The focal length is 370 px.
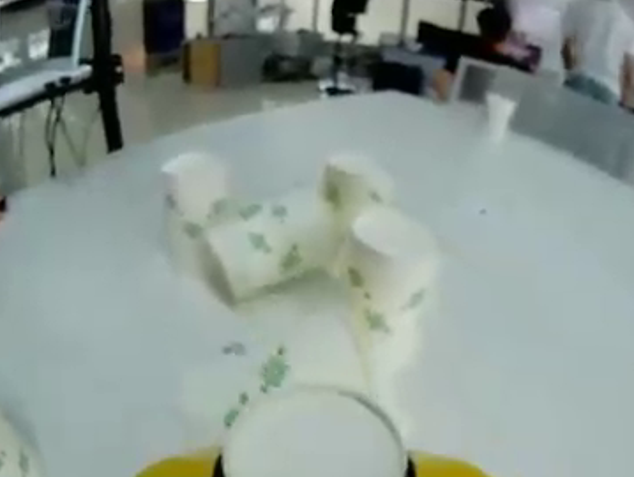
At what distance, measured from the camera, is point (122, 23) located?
4.62 meters

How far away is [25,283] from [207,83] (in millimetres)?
5026

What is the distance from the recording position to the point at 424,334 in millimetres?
249

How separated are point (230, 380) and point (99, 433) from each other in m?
0.09

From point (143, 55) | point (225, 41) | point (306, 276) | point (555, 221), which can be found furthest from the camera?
point (143, 55)

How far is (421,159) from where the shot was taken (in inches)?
21.82

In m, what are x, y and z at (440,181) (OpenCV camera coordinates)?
(0.167, -0.081, 0.490)

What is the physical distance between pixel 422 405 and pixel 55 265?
1.093 ft

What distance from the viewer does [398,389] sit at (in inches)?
8.21

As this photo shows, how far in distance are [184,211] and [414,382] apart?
19.9 cm

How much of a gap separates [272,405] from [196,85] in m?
5.43

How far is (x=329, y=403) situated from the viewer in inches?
4.17

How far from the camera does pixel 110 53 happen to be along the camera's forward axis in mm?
568

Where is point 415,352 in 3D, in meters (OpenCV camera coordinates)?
(0.065, 0.073, 0.231)

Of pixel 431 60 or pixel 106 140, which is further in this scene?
pixel 431 60

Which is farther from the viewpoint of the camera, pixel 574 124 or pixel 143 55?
pixel 143 55

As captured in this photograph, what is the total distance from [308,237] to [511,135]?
0.80m

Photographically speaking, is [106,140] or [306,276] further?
[106,140]

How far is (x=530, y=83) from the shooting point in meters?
0.83

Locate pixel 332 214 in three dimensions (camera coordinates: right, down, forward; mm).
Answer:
(12, -17, 271)

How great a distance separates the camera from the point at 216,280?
27.1cm

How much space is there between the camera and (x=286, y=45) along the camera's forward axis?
4.63 metres

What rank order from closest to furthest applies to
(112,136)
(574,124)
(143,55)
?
1. (112,136)
2. (574,124)
3. (143,55)
